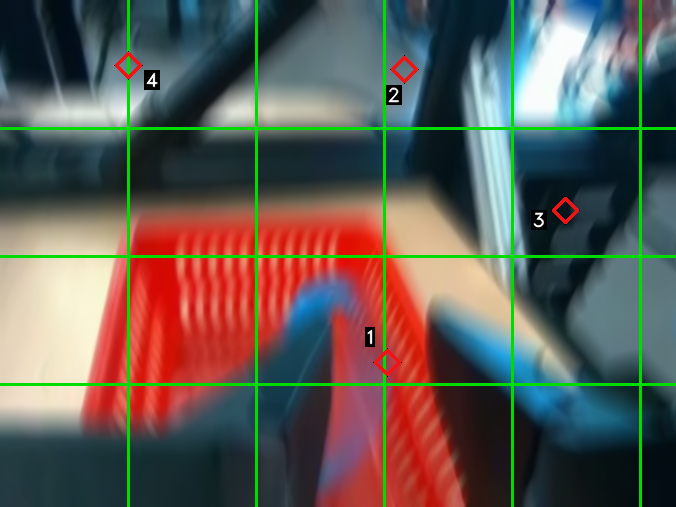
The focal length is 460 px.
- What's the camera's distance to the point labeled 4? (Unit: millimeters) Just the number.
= 2578
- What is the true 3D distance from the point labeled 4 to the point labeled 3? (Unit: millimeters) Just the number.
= 2773
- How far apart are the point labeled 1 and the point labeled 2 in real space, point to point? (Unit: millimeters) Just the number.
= 3105
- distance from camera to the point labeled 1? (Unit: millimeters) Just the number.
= 190
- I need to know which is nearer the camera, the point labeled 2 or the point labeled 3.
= point labeled 3
